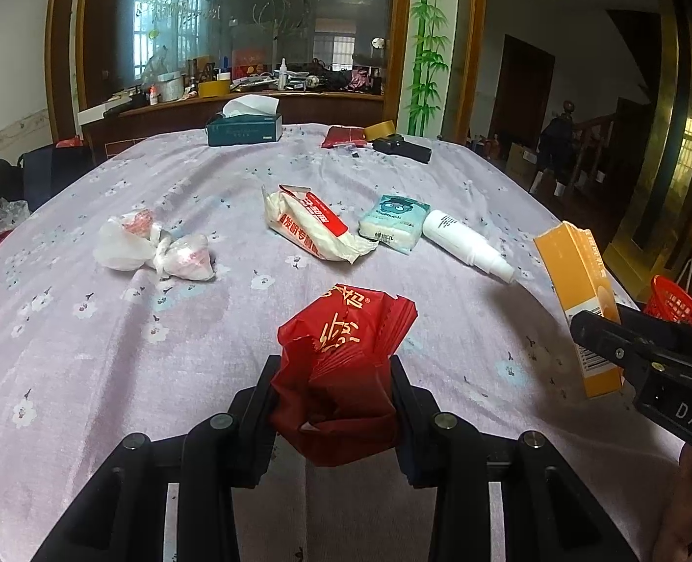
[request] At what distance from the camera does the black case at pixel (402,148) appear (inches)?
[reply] It's about 21.0in away.
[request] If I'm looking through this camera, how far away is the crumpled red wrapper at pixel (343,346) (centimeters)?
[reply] 10.7cm, roughly.
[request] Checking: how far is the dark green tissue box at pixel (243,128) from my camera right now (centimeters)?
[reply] Maybe 51.6cm.
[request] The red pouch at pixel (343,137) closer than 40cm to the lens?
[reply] No.
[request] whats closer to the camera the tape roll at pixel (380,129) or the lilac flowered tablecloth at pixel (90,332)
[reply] It's the lilac flowered tablecloth.
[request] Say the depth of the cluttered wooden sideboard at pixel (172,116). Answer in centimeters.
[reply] About 77.7cm.
